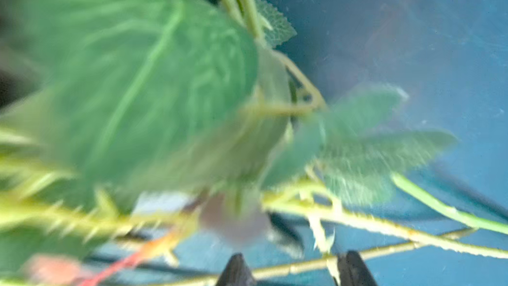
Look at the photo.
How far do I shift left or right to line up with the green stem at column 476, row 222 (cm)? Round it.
It's 12 centimetres to the right.
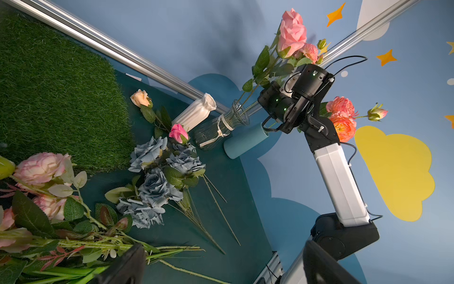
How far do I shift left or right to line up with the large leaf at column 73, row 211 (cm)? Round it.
It's 23 centimetres to the left.
